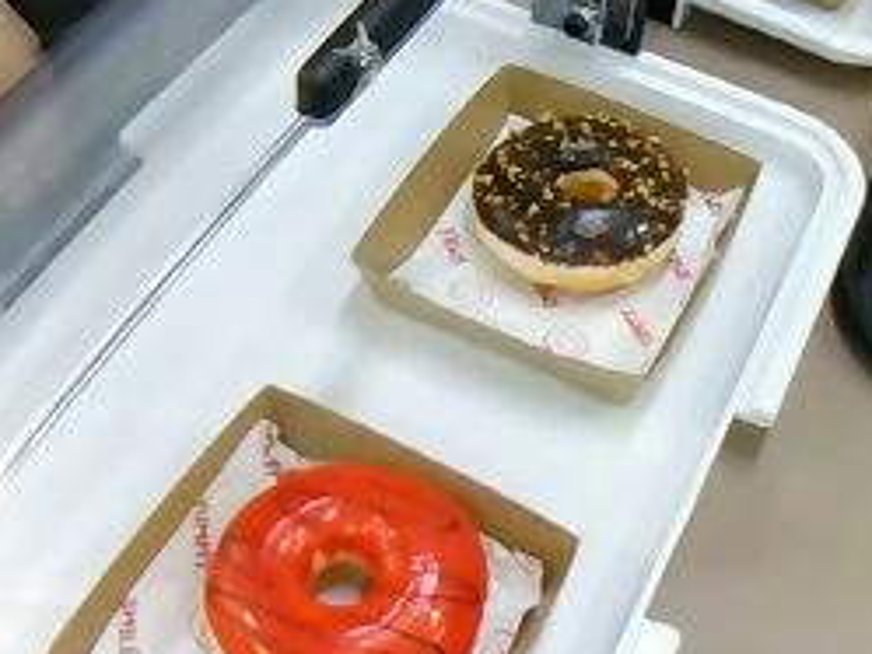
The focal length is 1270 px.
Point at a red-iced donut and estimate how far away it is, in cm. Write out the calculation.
Position in the image: (376, 526)
Opposite edges: (223, 541), (473, 632)
Apparent size = sqrt((473 - 223)^2 + (632 - 541)^2) = 266 px
True size ≈ 9.0 cm
Distance from the camera = focal length * true size / apparent size = 1270 * 9.0 / 266 = 43.0 cm
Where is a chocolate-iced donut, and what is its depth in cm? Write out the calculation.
Position in the image: (579, 194)
Opposite edges: (474, 204), (684, 204)
Apparent size = 684 - 474 = 210 px
True size ≈ 9.1 cm
Distance from the camera = focal length * true size / apparent size = 1270 * 9.1 / 210 = 55.0 cm
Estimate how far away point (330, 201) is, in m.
0.551
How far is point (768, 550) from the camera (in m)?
0.478
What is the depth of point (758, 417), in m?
0.492
